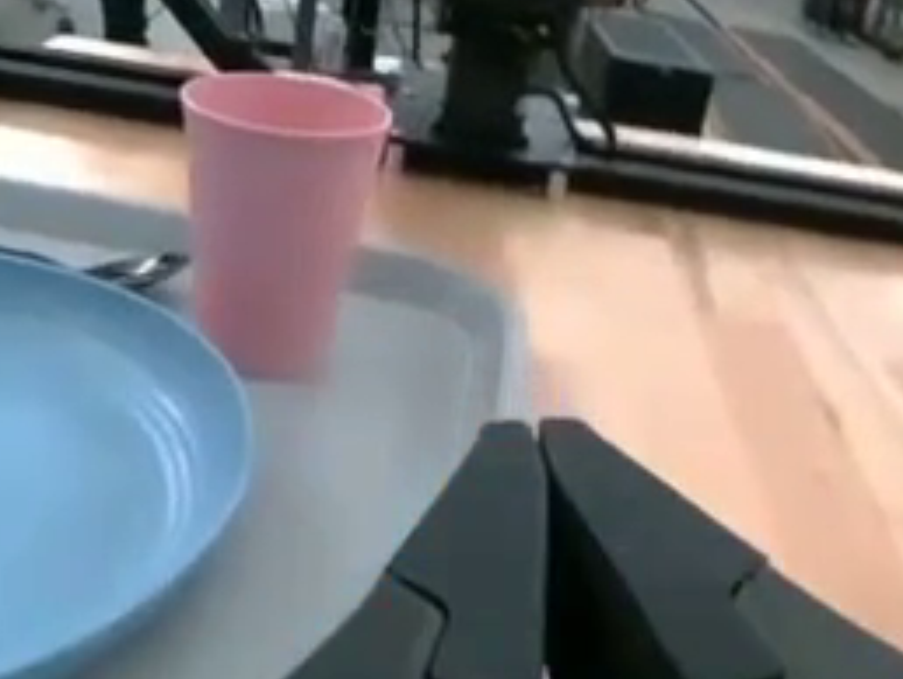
* **object width the cup at [257, 166]:** 0.065 m
* **the cup at [257, 166] observed depth:** 0.415 m
* **the cup at [257, 166] span:** 0.126 m
* **the dark spoon at [162, 264] depth:** 0.535 m
* **the dark spoon at [162, 264] to the cup at [257, 166] straight line:** 0.142 m
